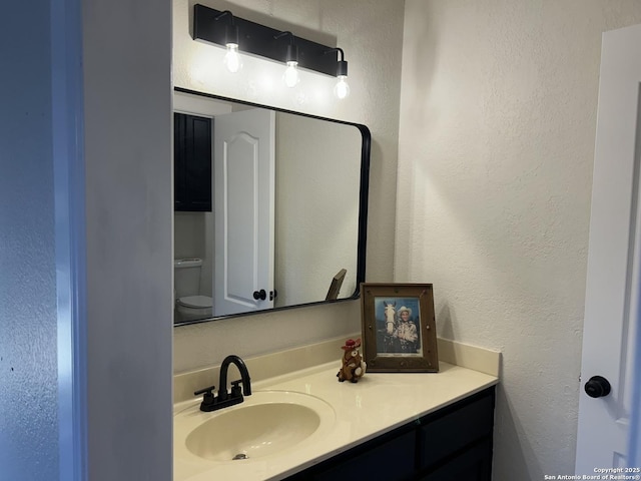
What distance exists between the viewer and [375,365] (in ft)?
5.88

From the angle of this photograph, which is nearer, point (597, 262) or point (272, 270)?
point (597, 262)

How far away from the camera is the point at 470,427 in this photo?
1.66 meters

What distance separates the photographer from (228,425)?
144cm

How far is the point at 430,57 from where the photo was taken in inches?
76.6

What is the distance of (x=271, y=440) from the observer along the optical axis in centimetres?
150

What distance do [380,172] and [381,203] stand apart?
0.13 m

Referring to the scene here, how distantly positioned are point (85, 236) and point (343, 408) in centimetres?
108

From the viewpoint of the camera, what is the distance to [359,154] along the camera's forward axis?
1.94 meters

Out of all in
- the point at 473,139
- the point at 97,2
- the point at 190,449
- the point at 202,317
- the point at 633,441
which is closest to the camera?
the point at 633,441

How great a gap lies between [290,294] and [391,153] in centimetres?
76

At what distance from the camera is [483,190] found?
70.4 inches

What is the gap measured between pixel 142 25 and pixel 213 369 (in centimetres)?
116

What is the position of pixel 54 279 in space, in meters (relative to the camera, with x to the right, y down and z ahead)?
(-0.39, 0.06, 0.70)

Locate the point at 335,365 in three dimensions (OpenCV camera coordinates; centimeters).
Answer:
(6, 49, 188)

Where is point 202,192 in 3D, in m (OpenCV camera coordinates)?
(-0.37, -0.15, 1.52)

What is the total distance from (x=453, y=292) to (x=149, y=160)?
4.92ft

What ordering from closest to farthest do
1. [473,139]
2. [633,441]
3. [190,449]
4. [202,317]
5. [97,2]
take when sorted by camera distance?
1. [633,441]
2. [97,2]
3. [190,449]
4. [202,317]
5. [473,139]

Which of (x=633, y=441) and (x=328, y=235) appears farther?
(x=328, y=235)

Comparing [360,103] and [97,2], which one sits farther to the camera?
[360,103]

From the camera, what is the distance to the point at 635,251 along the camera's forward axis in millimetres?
1318

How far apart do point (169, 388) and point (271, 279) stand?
101 centimetres

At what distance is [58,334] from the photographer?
0.69 m
